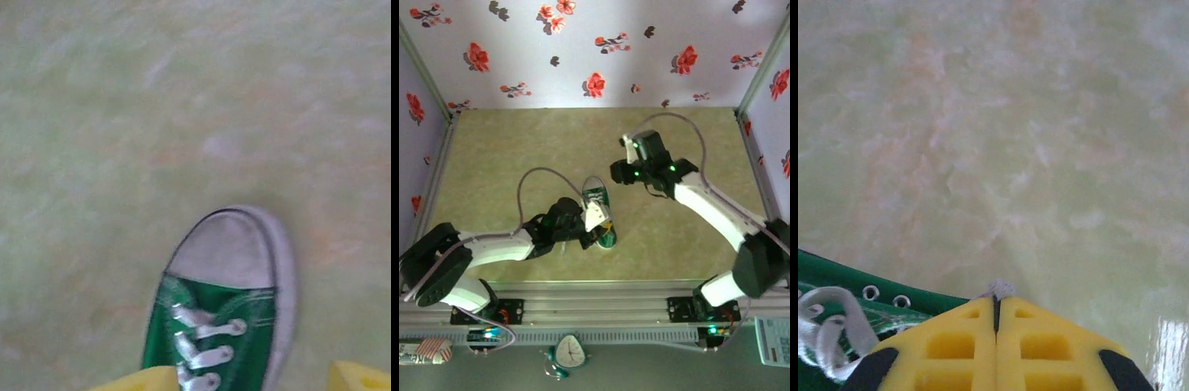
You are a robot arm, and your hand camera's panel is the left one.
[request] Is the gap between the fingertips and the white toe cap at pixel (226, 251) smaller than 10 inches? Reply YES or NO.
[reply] YES
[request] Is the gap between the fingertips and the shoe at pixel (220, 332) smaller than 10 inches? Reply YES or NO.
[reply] YES
